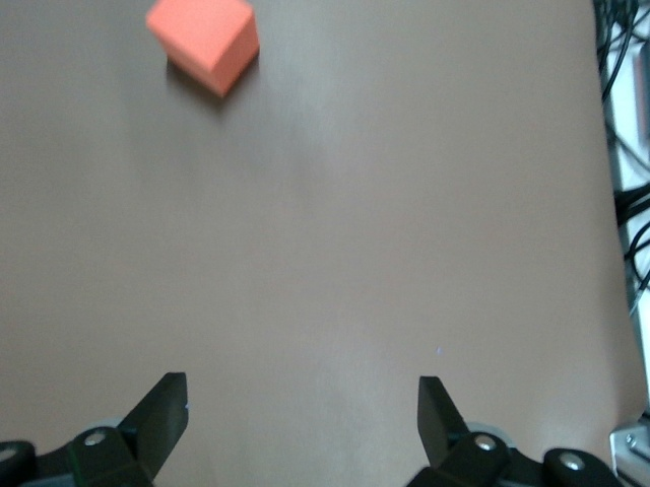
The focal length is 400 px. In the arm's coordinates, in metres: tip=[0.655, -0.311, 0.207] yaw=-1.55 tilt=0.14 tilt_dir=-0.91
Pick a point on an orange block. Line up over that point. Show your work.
Orange block: at (208, 36)
Going straight down, the gripper lands at: (293, 312)
Offset right in the image ≈ -0.063 m
Offset up in the image ≈ 0.231 m
Image right, in the arm's axes = (cos(yaw), sin(yaw)) = (cos(-1.55), sin(-1.55)) = (0.021, -1.000)
Image up, in the arm's axes = (-sin(yaw), cos(yaw)) = (1.000, 0.021)
Move = offset right × image right + offset up × image up = -0.063 × (0.021, -1.000) + 0.231 × (1.000, 0.021) = (0.230, 0.068) m
Target = tip + move = (0.655, -0.311) + (0.230, 0.068) = (0.885, -0.243) m
Length of the move = √(0.230² + 0.068²) = 0.240 m
Lined up to begin with (within 0.02 m)? 0.240 ≥ 0.02, so no
